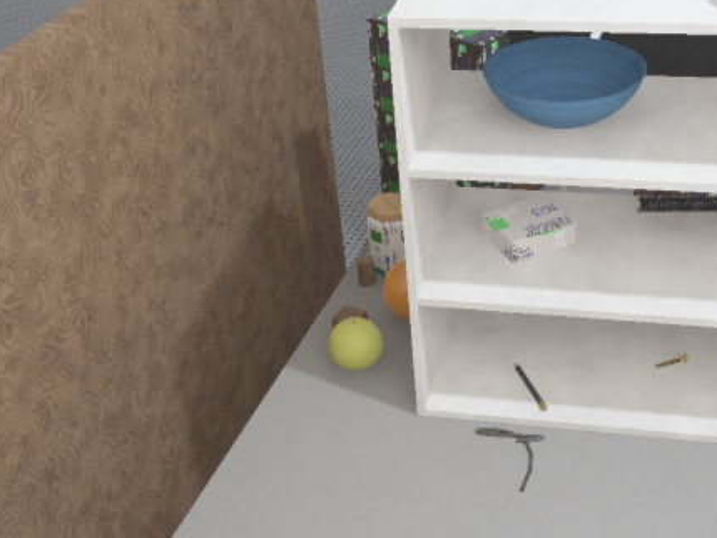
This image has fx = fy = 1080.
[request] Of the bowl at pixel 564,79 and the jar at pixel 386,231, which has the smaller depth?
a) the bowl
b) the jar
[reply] a
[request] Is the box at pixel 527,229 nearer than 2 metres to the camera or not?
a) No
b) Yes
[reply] b
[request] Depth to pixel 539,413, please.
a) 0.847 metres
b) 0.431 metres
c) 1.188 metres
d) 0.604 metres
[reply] c
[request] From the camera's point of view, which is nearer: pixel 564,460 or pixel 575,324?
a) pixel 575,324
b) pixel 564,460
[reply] b
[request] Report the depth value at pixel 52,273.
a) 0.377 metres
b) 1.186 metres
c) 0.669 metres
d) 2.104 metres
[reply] b
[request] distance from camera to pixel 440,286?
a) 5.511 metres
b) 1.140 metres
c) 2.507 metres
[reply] b
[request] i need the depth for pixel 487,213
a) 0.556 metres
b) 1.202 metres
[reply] b
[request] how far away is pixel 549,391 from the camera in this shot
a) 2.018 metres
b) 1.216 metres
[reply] b
